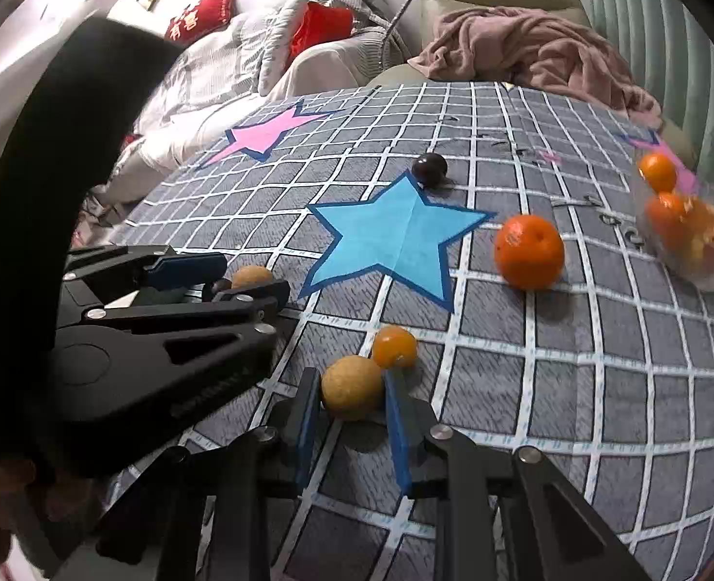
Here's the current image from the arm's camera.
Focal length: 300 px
<question>What's the length of the vector from the spot at [295, 108] to the small orange fruit at [395, 347]?</question>
<answer>48.2 cm</answer>
<question>What's the length of the vector from the spot at [293, 178] to the spot at [597, 285]?</question>
<answer>26.0 cm</answer>
<question>What's the length of the vector from the spot at [293, 262] to the spot at [570, 133]?</question>
<answer>33.4 cm</answer>
<question>What's the length of the vector from the spot at [425, 379] to the spot at [183, 409]?</question>
<answer>9.8 cm</answer>
<question>How far does the small orange fruit at [395, 347] lie from the point of view of this shot?</question>
<answer>12.2 cm</answer>
<question>Out of the spot at [293, 262] and the spot at [570, 133], which one is the farther away?</question>
<answer>the spot at [570, 133]</answer>
<question>Between the spot at [295, 108] and the spot at [293, 178], which is at greater depth?</question>
<answer>the spot at [295, 108]</answer>
